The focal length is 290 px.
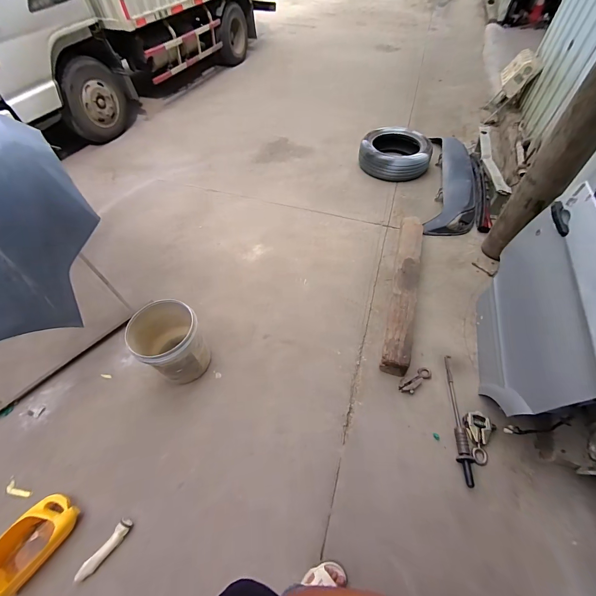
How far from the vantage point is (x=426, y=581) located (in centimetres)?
105.7

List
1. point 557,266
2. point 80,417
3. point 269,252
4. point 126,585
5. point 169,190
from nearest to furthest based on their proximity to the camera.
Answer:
point 126,585 → point 557,266 → point 80,417 → point 269,252 → point 169,190

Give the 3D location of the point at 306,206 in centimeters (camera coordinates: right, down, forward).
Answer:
(6.6, -71.3, 227.2)

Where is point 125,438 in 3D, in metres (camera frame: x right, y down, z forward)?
(-0.792, 0.647, 1.337)

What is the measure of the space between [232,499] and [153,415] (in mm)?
542

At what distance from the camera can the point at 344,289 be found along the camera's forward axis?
1.84 metres

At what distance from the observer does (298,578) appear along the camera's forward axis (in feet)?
3.50

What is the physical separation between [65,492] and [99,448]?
178mm

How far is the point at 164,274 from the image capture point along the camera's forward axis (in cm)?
181.6

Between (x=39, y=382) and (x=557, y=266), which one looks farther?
(x=39, y=382)

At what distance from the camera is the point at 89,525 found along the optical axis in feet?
3.71

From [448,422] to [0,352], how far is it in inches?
89.28

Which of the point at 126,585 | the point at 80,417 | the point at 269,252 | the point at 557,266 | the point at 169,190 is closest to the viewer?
the point at 126,585

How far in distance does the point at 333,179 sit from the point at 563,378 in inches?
79.19

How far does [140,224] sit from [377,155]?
1854mm

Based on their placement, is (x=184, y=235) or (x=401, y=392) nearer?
(x=401, y=392)

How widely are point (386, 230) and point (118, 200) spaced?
202.7 cm

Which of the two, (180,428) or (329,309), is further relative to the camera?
(329,309)

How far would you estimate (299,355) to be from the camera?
63.96 inches

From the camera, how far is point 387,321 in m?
1.57

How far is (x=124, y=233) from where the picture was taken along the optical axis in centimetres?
196.7

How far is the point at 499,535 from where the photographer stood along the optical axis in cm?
112.8

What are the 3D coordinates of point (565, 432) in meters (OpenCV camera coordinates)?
(1.150, 0.579, 1.251)
